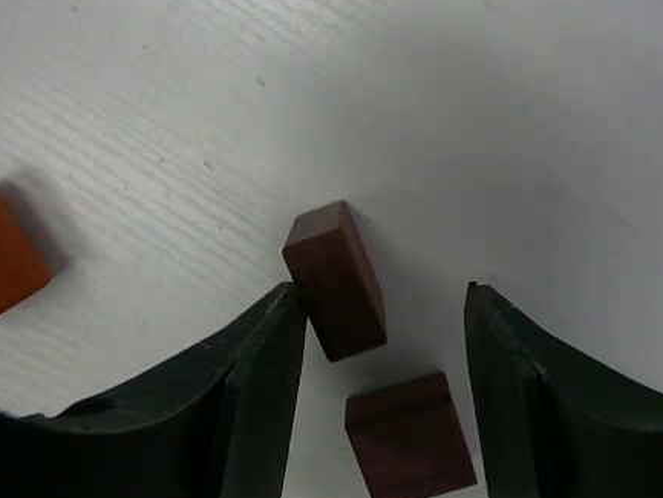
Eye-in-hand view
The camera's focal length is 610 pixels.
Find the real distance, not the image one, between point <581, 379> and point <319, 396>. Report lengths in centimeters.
10.4 cm
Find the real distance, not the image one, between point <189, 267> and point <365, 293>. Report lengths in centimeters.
5.5 cm
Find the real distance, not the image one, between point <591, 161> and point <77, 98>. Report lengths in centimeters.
13.3 cm
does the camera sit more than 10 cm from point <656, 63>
Yes
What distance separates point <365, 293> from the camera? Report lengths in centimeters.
13.7 cm
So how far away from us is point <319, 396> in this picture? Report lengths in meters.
0.177 m
